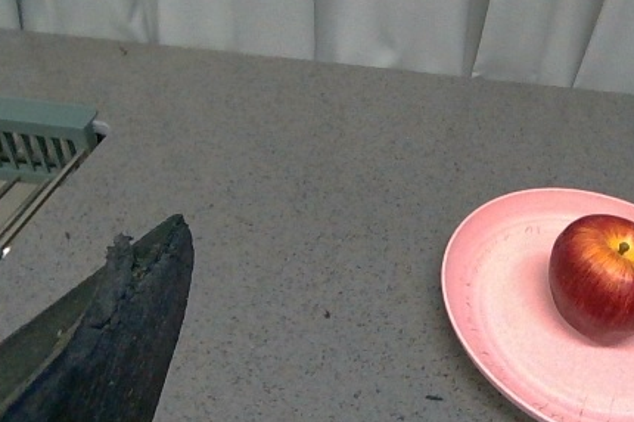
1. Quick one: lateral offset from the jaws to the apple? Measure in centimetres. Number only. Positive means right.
14.0
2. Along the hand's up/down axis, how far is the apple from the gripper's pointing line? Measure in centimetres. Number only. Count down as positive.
20.1
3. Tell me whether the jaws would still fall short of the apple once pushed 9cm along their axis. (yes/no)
Yes
